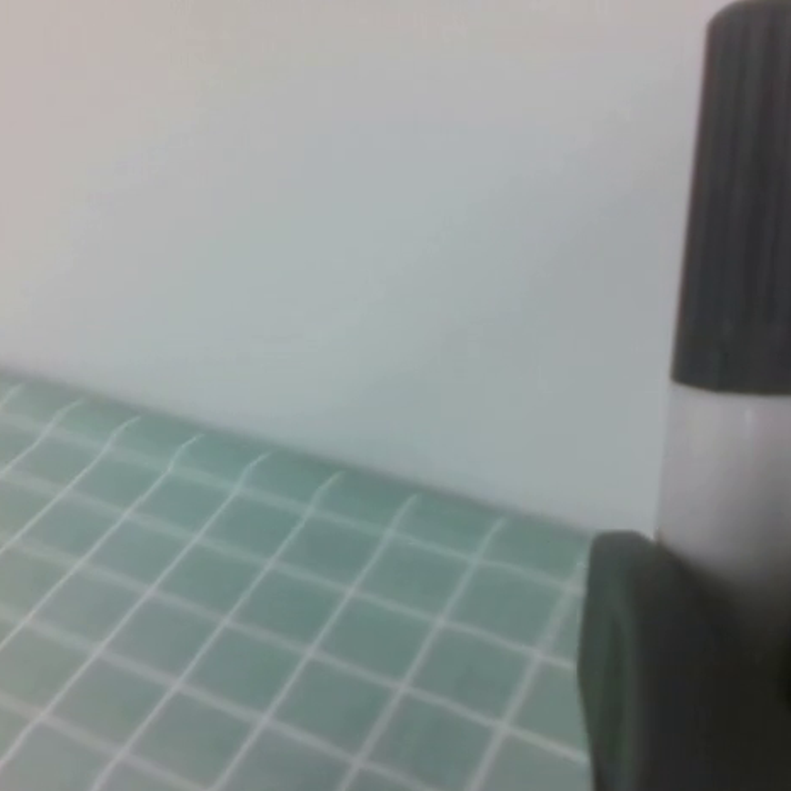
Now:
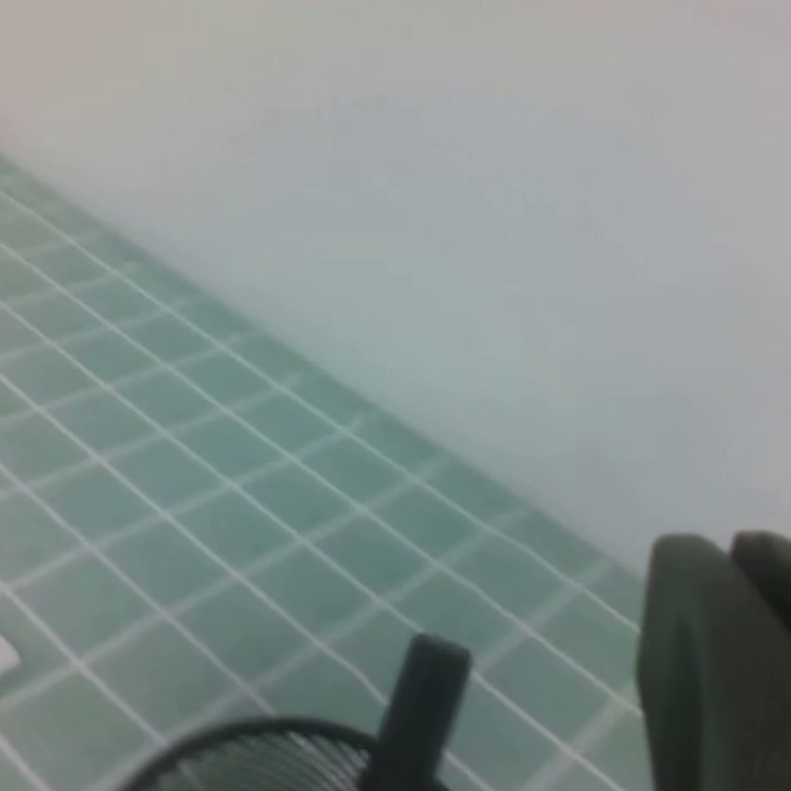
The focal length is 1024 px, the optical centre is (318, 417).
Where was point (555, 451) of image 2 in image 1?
[505, 462]
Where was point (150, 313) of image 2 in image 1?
[92, 461]
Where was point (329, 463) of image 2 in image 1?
[307, 554]
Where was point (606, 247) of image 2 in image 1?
[467, 281]
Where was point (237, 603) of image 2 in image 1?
[272, 751]
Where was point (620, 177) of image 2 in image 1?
[451, 219]
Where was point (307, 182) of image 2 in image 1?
[177, 295]
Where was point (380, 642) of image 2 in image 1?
[413, 732]
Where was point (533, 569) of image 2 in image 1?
[528, 582]
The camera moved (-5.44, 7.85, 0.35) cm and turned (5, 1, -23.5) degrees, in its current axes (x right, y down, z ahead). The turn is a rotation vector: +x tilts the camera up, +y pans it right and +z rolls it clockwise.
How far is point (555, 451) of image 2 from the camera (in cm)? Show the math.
Match in image 1: (505, 462)
Lens distortion: small
With the camera's turn undone = (505, 462) rotated by (-5, -1, 23.5) degrees = (437, 617)
Parallax in y = 617 - 451 = 166 px
Pixels from centre = 617 - 417 = 200 px
Depth = (focal length * move down - pixels from centre * move ahead) / parallax = (1024 * 7.85 - 200 * 0.35) / 166 = (8038.4 - 70) / 166 = 7968.4 / 166 = 48.0 cm
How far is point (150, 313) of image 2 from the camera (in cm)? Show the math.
Match in image 1: (92, 461)
Lens distortion: small
With the camera's turn undone = (92, 461) rotated by (-5, -1, 23.5) degrees = (56, 450)
Parallax in y = 450 - 313 = 137 px
Pixels from centre = 450 - 417 = 33 px
Depth = (focal length * move down - pixels from centre * move ahead) / parallax = (1024 * 7.85 - 33 * 0.35) / 137 = (8038.4 - 11.55) / 137 = 8026.85 / 137 = 58.6 cm
